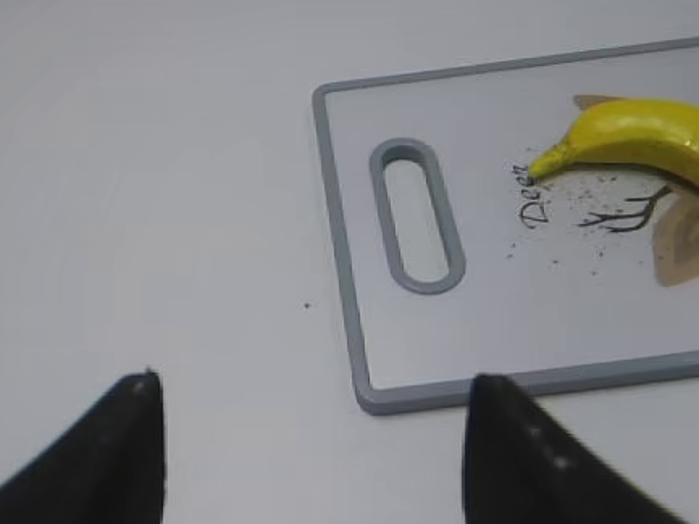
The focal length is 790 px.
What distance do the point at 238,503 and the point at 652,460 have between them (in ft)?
0.602

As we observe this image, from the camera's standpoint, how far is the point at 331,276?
42.3 cm

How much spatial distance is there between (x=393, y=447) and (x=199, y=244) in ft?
0.512

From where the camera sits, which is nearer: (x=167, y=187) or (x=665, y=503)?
(x=665, y=503)

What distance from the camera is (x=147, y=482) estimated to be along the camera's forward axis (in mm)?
108

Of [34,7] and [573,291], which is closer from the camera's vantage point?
[573,291]

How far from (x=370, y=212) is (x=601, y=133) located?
13.2cm

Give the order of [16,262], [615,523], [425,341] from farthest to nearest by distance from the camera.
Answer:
1. [16,262]
2. [425,341]
3. [615,523]

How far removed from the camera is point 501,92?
0.492 m

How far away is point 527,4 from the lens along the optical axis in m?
0.550

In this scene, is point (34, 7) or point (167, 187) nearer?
point (167, 187)

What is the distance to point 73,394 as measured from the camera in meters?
0.386

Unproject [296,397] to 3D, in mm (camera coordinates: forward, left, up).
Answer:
(384, 26, -65)

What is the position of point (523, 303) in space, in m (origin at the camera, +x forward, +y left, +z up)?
(0.404, -0.087, -0.021)

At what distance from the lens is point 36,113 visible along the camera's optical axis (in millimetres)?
503

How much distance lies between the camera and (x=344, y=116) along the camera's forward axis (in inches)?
19.08

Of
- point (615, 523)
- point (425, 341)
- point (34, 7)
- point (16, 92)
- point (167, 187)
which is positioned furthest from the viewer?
point (34, 7)

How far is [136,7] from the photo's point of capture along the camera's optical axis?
0.564m

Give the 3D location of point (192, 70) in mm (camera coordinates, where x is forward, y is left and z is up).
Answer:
(523, 105, 129)

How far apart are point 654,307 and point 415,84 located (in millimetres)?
198

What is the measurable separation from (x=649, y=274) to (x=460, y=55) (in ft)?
0.640

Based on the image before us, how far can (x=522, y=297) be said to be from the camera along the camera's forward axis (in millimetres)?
406

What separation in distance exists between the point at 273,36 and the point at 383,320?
24.3 cm
